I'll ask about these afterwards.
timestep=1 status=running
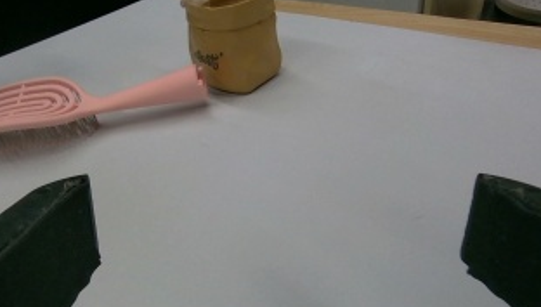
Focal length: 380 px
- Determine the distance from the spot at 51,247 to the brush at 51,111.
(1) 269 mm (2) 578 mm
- 1
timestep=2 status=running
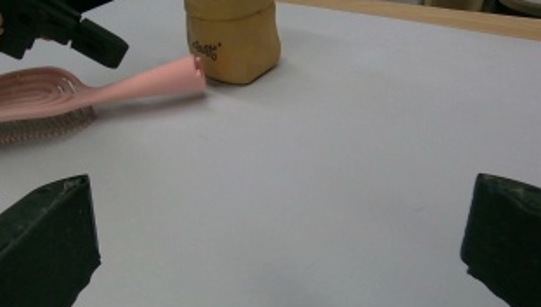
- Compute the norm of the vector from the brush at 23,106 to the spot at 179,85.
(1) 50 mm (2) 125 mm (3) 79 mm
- 2
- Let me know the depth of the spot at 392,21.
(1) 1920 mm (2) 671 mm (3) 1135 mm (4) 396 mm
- 4
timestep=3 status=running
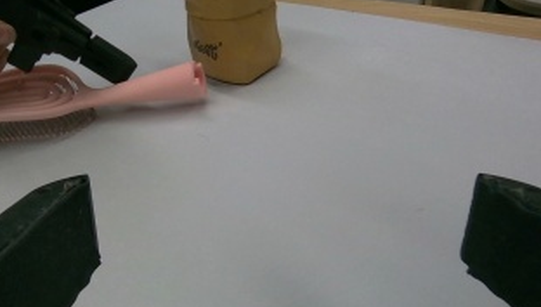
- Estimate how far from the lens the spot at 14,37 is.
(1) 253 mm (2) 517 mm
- 1
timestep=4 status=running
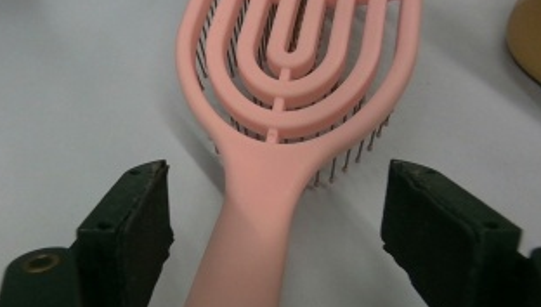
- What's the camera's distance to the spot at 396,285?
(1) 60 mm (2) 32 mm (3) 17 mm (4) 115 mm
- 4
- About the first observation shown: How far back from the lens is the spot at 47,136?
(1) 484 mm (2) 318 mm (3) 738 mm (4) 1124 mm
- 2
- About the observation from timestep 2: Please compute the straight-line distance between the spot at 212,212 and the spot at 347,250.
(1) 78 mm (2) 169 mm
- 1
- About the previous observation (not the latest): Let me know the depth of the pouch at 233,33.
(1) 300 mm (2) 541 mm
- 1
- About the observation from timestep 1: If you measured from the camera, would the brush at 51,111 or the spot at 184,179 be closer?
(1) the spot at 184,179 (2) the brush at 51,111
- 1
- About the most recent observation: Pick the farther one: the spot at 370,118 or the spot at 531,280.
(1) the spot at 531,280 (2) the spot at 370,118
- 2
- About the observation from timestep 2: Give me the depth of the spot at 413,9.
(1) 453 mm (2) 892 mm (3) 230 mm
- 1
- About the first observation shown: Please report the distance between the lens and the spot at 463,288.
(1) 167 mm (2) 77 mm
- 1
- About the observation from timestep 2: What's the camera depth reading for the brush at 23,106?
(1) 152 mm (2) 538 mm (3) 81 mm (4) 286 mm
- 4
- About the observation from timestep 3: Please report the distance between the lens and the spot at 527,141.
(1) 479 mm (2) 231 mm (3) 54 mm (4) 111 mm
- 2
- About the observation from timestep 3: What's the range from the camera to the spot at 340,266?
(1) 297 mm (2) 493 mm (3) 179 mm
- 3
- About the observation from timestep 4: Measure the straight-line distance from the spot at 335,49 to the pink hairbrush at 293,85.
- 17 mm
